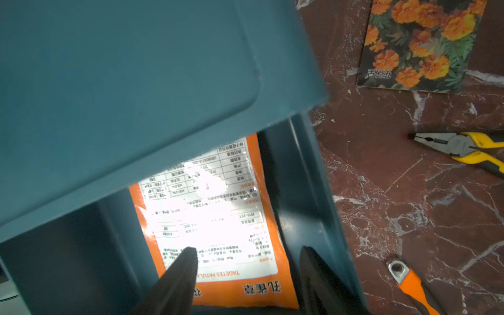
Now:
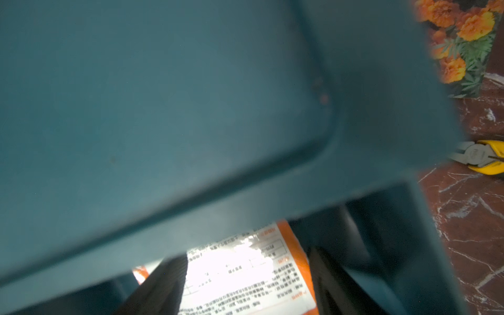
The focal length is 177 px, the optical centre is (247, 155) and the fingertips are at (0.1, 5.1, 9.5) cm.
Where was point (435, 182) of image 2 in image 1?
[421, 172]
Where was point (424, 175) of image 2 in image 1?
[411, 164]
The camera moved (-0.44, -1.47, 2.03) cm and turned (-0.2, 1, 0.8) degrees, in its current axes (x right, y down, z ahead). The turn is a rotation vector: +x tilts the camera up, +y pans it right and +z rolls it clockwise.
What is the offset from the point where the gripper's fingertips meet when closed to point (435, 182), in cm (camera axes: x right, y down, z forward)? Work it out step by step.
Same point in image 1: (421, 172)
Lens distortion: small
With the camera's turn undone = (421, 172) rotated by (0.2, -1, -0.8) degrees = (415, 169)
Parallax in x = 415 - 435 = -20 px
Pixels from centre = 415 - 247 = 168 px
Depth = (focal length * move right - pixels from centre * move ahead) / parallax = (177 * (-0.44) - 168 * 2.03) / (-20) = (-77.88 - 341.04) / (-20) = -418.92 / (-20) = 20.9 cm
Right of the camera = (x - centre x) * depth / focal length = (435 - 247) * 20.9 / 177 = 22.2 cm
Down from the camera = (y - centre y) * depth / focal length = (182 - 155) * 20.9 / 177 = 3.2 cm
Offset = (right, down, depth) - fingertips = (22.2, 3.2, 20.9) - (0.1, 5.1, 9.5) = (22.1, -1.9, 11.4) cm
Would the fingertips close on that exact spot? no
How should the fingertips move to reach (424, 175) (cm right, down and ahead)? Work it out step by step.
Same point in image 1: (411, 164)
Lens distortion: small
With the camera's turn undone = (411, 164) rotated by (0.2, -1, -0.8) degrees = (405, 161)
Parallax in x = 405 - 424 = -19 px
Pixels from centre = 405 - 247 = 158 px
Depth = (focal length * move right - pixels from centre * move ahead) / parallax = (177 * (-0.44) - 158 * 2.03) / (-19) = (-77.88 - 320.74) / (-19) = -398.62 / (-19) = 21.0 cm
Right of the camera = (x - centre x) * depth / focal length = (424 - 247) * 21.0 / 177 = 21.0 cm
Down from the camera = (y - centre y) * depth / focal length = (175 - 155) * 21.0 / 177 = 2.4 cm
Offset = (right, down, depth) - fingertips = (21.0, 2.4, 21.0) - (0.1, 5.1, 9.5) = (20.9, -2.7, 11.5) cm
Would the fingertips close on that exact spot? no
